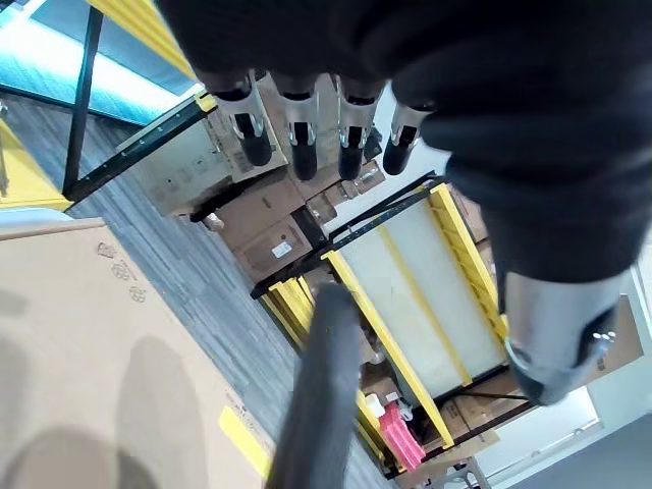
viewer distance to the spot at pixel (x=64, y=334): 27.0 cm
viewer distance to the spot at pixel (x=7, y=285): 24.6 cm
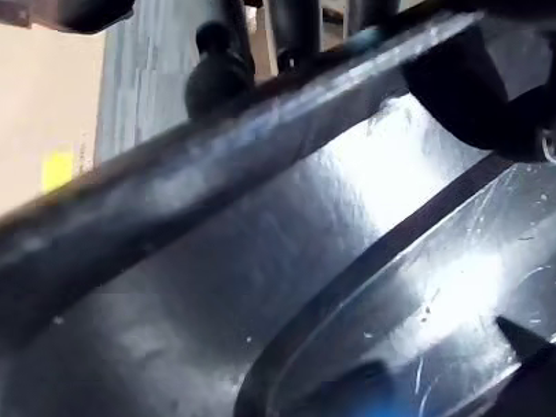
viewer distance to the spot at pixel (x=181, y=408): 10.9 cm
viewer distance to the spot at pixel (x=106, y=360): 7.7 cm
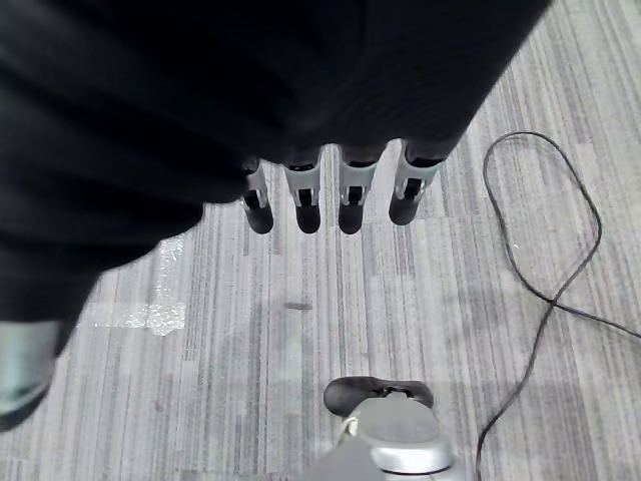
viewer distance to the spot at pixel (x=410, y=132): 8.3 cm
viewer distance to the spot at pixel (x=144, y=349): 64.4 cm
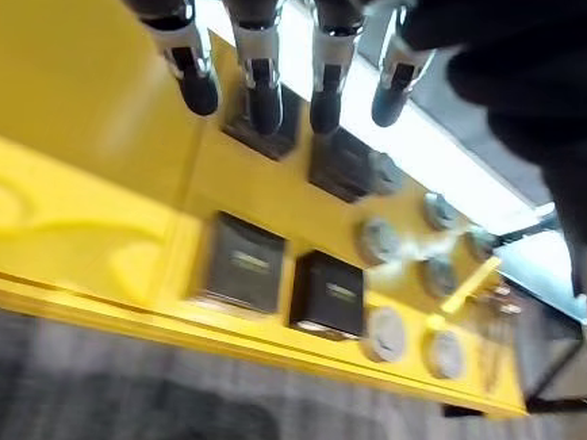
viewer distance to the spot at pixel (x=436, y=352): 66.2 cm
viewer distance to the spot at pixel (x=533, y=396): 87.9 cm
